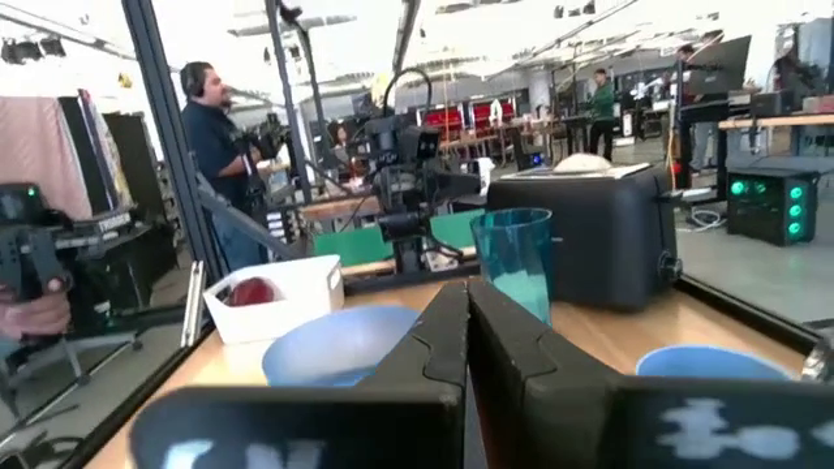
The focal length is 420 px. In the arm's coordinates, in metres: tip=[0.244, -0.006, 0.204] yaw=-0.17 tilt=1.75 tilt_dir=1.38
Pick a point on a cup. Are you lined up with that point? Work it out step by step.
Cup: pixel (511, 232)
Spot straight below the gripper: below the picture
Offset right in the picture ≈ 0.081 m
Offset up in the picture ≈ 0.327 m
Picture right, in the arm's axes = (cos(yaw), sin(yaw)) = (cos(-0.17), sin(-0.17)) = (0.986, -0.169)
Picture up, in the arm's axes = (-sin(yaw), cos(yaw)) = (0.169, 0.986)
Move = offset right · picture right + offset up · picture up = 0.081 · (0.986, -0.169) + 0.327 · (0.169, 0.986) = (0.135, 0.309) m
Goal = tip + move = (0.244, -0.006) + (0.135, 0.309) = (0.379, 0.303) m
Length of the move = √(0.135² + 0.309²) = 0.337 m
Lined up (within 0.02 m)? 0.337 ≥ 0.02, so no
